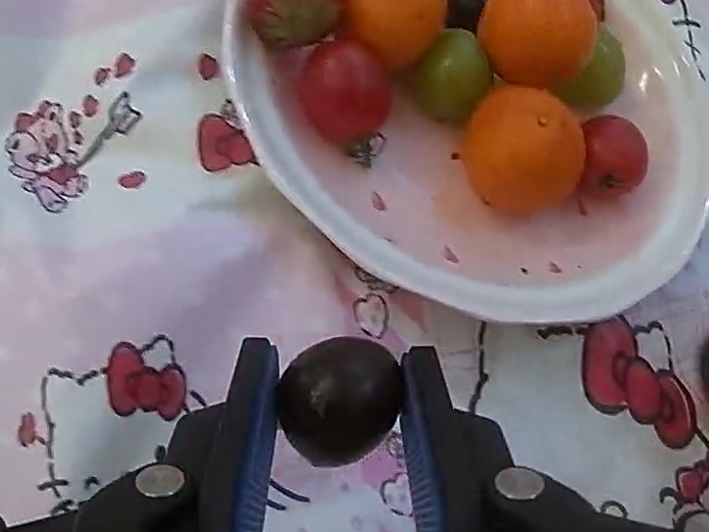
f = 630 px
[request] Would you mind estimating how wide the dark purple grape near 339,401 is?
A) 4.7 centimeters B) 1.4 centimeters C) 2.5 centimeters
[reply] C
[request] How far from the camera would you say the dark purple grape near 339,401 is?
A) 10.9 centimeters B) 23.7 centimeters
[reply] A
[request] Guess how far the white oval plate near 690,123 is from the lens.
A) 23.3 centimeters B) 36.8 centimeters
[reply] A
